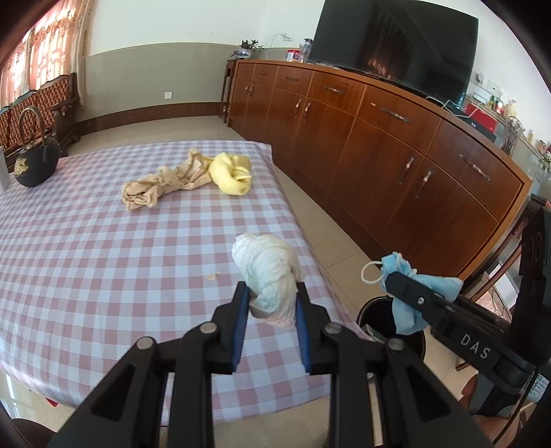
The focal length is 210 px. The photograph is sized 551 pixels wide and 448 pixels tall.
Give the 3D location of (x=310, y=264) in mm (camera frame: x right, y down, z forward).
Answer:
(49, 35, 243)

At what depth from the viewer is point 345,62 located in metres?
0.969

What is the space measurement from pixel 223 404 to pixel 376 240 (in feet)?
3.108

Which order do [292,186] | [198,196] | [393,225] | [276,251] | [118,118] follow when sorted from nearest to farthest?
[276,251] < [198,196] < [393,225] < [292,186] < [118,118]

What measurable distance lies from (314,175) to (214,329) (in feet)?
3.900

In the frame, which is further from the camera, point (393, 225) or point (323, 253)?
point (323, 253)

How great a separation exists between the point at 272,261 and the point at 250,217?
0.182 m

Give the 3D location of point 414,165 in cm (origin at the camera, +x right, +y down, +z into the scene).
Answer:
(56.5, -26.7, 64.1)

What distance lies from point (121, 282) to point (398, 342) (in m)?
0.234

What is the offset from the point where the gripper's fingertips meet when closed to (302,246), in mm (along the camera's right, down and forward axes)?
(43, -20, 132)

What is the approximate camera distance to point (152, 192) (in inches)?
9.60

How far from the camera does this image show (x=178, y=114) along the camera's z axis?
6.946ft

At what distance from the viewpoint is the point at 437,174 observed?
565mm

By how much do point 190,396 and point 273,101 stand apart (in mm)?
1602

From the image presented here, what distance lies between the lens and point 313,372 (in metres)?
0.064

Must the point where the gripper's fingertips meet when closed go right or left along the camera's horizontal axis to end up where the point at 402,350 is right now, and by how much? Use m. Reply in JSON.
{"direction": "right", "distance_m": 0.048}

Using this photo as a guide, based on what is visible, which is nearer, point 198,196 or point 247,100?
point 198,196

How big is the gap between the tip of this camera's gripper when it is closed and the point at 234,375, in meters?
0.084

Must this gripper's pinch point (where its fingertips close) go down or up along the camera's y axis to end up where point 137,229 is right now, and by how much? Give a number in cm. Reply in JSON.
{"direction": "up", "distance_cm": 4.1}

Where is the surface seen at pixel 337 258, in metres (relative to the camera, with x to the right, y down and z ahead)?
(0.311, 0.108, 0.922)

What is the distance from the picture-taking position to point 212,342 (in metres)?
0.069

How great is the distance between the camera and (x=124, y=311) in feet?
0.512

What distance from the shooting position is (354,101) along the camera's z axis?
77.9 cm

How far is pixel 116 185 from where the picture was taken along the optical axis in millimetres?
291

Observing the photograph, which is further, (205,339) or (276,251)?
(276,251)

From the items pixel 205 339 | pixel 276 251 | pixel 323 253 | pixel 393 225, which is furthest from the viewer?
pixel 323 253

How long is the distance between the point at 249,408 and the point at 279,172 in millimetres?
1407
